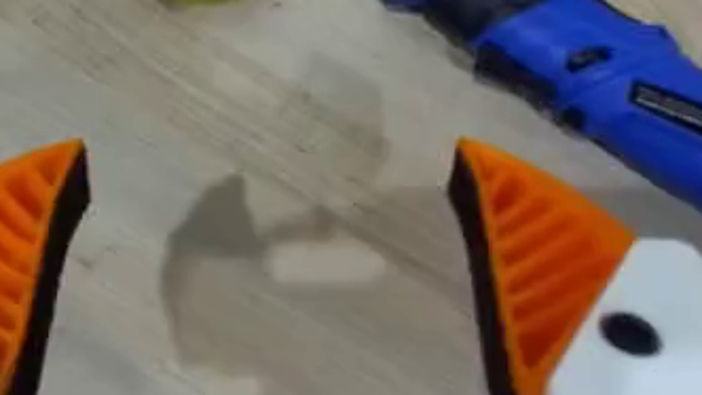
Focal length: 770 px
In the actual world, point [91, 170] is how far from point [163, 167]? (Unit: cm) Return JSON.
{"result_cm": 3.5}
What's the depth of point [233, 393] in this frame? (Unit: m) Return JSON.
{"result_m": 0.354}
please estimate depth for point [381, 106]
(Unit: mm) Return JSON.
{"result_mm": 355}
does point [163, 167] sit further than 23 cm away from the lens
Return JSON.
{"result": true}
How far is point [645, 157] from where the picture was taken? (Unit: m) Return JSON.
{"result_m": 0.313}
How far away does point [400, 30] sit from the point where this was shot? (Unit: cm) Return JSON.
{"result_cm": 35.5}
